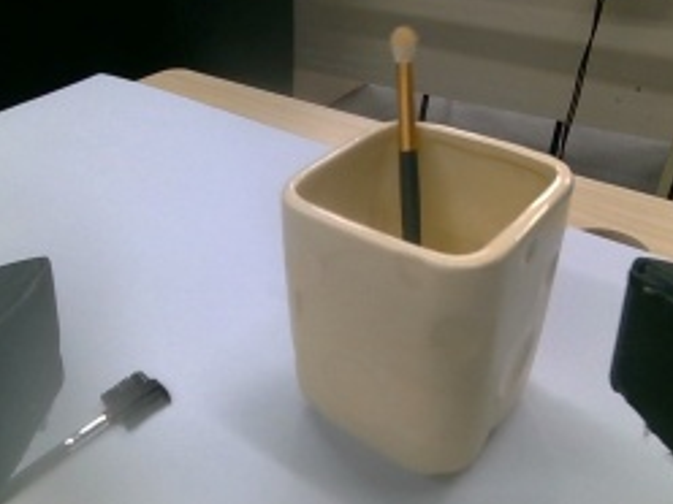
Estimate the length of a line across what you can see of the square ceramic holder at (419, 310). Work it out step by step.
Actual span ~ 13.1 cm
Opposite edges: (321, 411), (506, 144)
Apparent span = sqrt((506 - 321)**2 + (411 - 144)**2) = 325 px
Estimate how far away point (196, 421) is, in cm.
26.4
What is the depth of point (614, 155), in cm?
170.5
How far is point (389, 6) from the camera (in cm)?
156.4
